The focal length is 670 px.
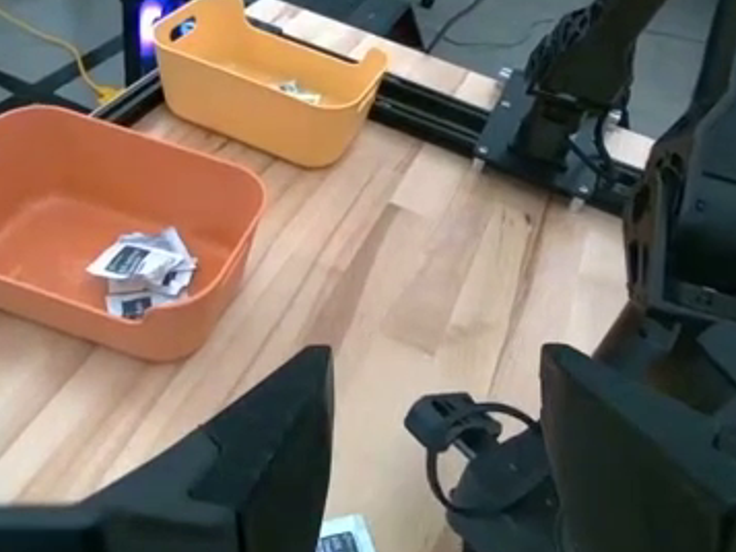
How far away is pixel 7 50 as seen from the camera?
210.5cm

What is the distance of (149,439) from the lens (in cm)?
41.2

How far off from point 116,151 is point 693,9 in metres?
3.957

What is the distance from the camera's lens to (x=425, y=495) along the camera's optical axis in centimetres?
42.1

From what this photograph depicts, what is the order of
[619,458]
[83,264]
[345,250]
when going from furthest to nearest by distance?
1. [345,250]
2. [83,264]
3. [619,458]

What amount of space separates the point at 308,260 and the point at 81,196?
0.185 m

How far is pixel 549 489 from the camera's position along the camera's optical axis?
27.4cm

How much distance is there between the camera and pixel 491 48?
111.30 inches

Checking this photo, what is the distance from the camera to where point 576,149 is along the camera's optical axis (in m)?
0.672

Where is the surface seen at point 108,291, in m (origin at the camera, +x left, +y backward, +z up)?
(0.182, -0.471, -0.011)

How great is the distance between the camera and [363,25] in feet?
4.010

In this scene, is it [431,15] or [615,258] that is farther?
[431,15]

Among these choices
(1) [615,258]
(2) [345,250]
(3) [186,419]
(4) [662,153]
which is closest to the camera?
(4) [662,153]

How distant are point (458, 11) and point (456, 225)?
2651 mm

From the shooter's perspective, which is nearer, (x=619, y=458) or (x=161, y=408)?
(x=619, y=458)

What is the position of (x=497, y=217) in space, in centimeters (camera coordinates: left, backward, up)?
(-12.4, -63.3, 5.6)

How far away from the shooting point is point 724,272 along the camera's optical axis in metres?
0.275

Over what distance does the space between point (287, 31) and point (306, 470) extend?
30.98 inches

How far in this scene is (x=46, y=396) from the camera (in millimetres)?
418

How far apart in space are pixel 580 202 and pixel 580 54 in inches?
6.11

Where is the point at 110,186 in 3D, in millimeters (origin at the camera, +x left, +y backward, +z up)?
(199, -518, 70)

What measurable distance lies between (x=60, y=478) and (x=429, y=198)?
0.389 m

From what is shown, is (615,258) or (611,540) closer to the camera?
(611,540)
